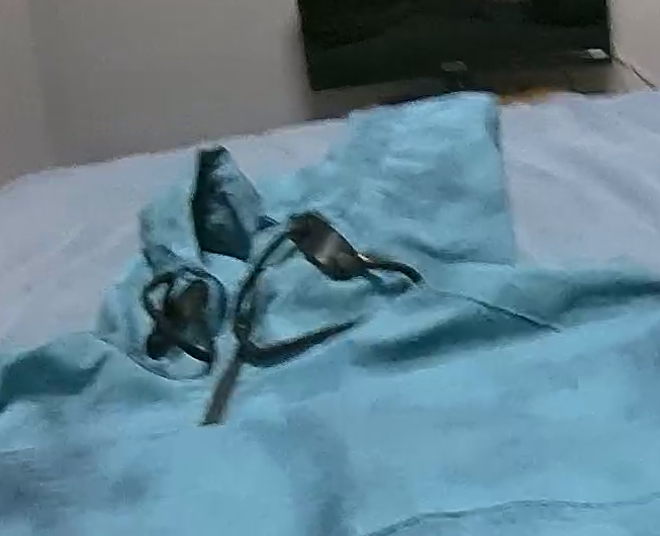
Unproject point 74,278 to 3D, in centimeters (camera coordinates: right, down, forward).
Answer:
(-22.6, 0.0, 64.5)

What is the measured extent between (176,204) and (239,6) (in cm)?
204.7

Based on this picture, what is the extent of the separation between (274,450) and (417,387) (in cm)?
6.5

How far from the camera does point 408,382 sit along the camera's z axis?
32.1cm

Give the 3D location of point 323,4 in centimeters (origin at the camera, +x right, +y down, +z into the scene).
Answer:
(-4.5, -76.1, 210.0)

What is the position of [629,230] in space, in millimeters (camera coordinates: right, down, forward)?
(205, -32, 499)

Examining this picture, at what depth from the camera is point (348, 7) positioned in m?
2.080

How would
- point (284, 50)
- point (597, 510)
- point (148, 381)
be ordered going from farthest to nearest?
point (284, 50) → point (148, 381) → point (597, 510)

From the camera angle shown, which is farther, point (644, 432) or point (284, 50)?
point (284, 50)

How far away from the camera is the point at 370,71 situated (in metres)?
2.135

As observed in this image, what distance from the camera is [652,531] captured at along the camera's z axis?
0.202 metres

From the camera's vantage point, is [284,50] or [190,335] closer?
[190,335]

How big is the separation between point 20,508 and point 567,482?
23.1 cm

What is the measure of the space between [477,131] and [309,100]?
195.0cm

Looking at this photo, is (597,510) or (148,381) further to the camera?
(148,381)

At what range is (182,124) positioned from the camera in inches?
103.20

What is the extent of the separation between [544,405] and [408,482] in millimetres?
64

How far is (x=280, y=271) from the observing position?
1.491 ft

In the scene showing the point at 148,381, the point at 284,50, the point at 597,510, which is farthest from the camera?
the point at 284,50

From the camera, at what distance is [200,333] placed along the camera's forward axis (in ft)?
1.470

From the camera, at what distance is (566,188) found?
599 millimetres

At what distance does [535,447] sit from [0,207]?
3.434ft

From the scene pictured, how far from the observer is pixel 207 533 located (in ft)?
0.875
